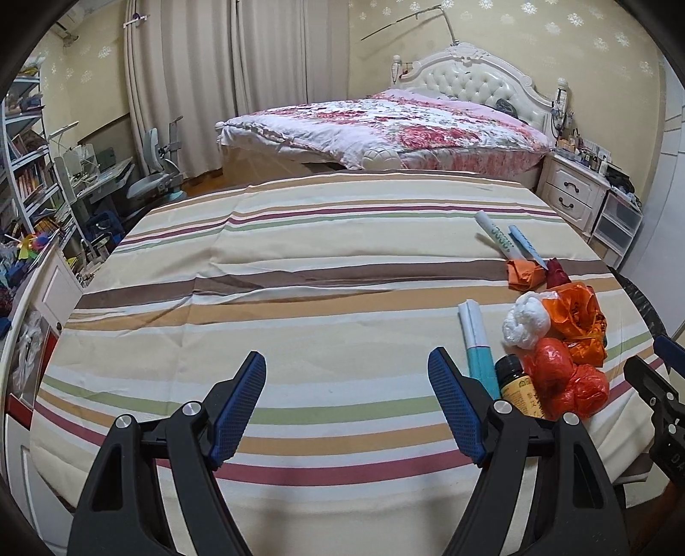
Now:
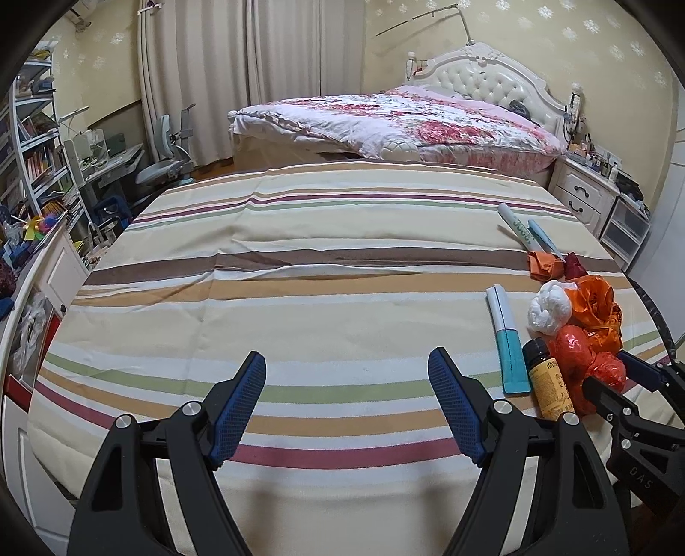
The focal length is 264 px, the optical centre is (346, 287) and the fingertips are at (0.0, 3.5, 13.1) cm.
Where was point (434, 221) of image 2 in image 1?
[408, 234]
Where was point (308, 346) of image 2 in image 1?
[276, 370]
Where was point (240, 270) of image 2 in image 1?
[216, 294]
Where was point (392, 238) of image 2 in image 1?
[364, 255]
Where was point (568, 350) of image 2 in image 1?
[548, 362]
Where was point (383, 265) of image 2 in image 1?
[353, 284]
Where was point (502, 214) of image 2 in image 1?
[480, 222]
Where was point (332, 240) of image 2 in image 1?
[304, 260]
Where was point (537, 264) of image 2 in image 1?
[516, 273]
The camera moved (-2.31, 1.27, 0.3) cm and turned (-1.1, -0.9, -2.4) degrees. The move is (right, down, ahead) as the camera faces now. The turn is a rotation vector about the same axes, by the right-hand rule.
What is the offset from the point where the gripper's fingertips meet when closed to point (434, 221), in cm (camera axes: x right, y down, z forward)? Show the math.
In image 1: (408, 234)
Lens distortion: too large to triangulate
Estimated depth ~ 28.6 cm
Right of the camera ~ 10.2 cm
Down from the camera ~ -7.6 cm
Offset = (right, down, depth) - fingertips = (10.2, -7.6, 28.6) - (0.0, 3.5, 13.1) = (10.2, -11.1, 15.5) cm
Is that point where the fingertips would close? no
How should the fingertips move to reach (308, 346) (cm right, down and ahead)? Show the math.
In image 1: (276, 370)
Lens distortion: too large to triangulate
Estimated depth ~ 17.5 cm
Right of the camera = (x - centre x) * depth / focal length = (308 - 346) * 17.5 / 264 = -2.5 cm
Down from the camera = (y - centre y) * depth / focal length = (346 - 287) * 17.5 / 264 = 3.9 cm
Offset = (right, down, depth) - fingertips = (-2.5, 3.9, 17.5) - (0.0, 3.5, 13.1) = (-2.5, 0.4, 4.4) cm
Is that point where the fingertips would close? no
